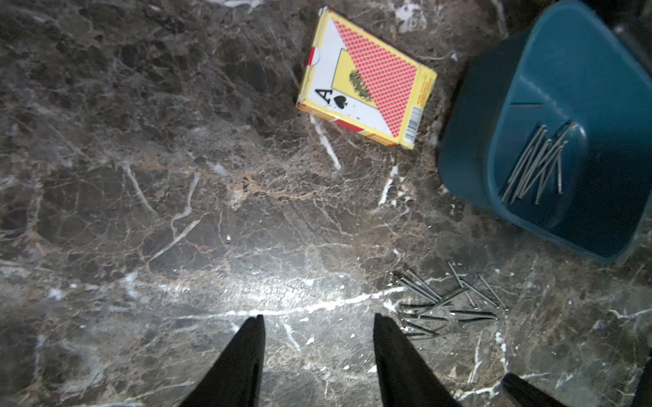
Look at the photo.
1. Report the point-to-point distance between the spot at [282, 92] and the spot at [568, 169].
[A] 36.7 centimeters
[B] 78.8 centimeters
[A] 36.7 centimeters
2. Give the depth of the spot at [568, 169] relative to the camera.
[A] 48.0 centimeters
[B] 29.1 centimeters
[B] 29.1 centimeters
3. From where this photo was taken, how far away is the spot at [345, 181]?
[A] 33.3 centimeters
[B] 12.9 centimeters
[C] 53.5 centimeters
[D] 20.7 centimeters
[D] 20.7 centimeters
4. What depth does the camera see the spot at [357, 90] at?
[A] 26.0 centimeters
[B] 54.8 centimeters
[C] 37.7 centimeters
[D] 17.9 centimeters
[D] 17.9 centimeters
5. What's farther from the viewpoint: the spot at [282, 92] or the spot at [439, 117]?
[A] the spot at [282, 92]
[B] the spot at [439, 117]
[B] the spot at [439, 117]
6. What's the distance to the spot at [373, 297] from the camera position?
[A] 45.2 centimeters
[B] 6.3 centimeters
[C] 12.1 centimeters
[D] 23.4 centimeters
[D] 23.4 centimeters
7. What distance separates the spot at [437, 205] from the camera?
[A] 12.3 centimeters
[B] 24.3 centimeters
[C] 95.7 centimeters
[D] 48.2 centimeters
[B] 24.3 centimeters
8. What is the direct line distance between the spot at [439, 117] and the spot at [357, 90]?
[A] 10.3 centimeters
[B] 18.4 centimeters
[A] 10.3 centimeters
